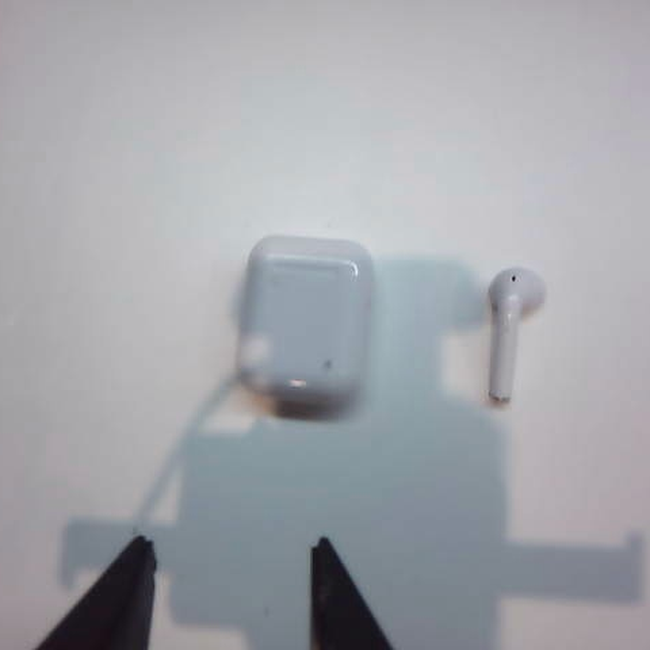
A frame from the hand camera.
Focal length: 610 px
Robot, how far forward along the gripper's axis is the case at pixel x=306, y=325 from your fingertips, in inches? No need to be exact. About 4 inches
How far left or right should I steer the arm to line up with the earphone at pixel x=509, y=331, in inches? No need to be exact. Right 3 inches
How should I move, left or right, to get my gripper in line with the case at pixel x=306, y=325? Right
So how far away from us is the earphone at pixel x=509, y=331 in this picture, in inches? No need to be exact. About 8 inches
